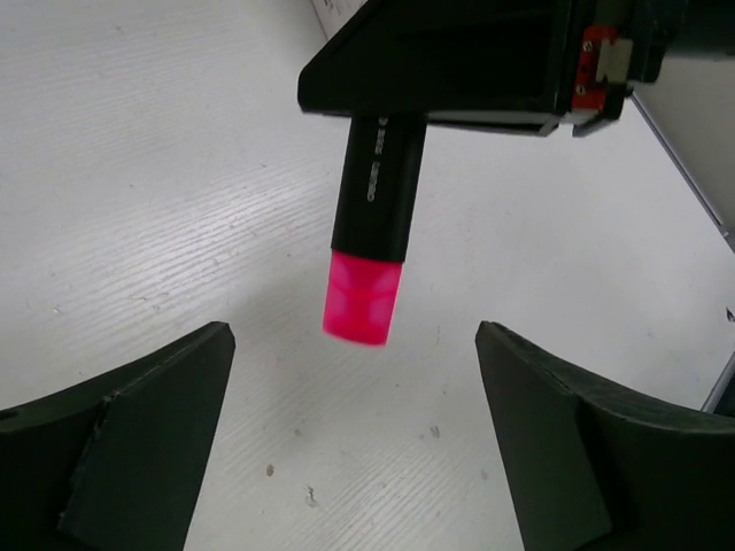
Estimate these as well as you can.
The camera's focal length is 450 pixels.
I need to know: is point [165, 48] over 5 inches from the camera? yes
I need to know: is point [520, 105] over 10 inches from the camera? no
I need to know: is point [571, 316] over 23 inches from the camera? no
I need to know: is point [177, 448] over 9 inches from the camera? no
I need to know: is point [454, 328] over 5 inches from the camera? yes
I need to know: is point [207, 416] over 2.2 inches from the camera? yes
